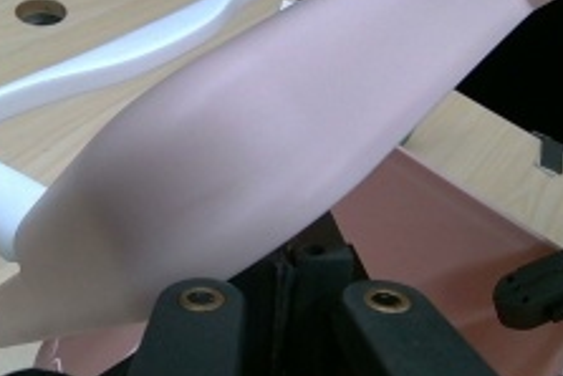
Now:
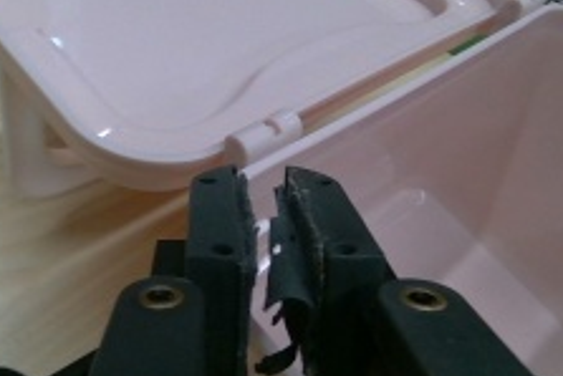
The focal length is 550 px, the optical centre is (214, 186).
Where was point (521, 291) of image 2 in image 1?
hidden
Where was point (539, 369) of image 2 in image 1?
out of view
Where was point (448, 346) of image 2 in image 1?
on the gripper
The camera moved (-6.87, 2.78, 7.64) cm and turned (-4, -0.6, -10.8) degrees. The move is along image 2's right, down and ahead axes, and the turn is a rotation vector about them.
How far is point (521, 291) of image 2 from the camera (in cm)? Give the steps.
In image 1: hidden, so can't triangulate
Depth ≈ 29.4 cm
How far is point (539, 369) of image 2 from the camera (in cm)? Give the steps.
In image 1: out of view, so can't triangulate
Depth ≈ 27.0 cm
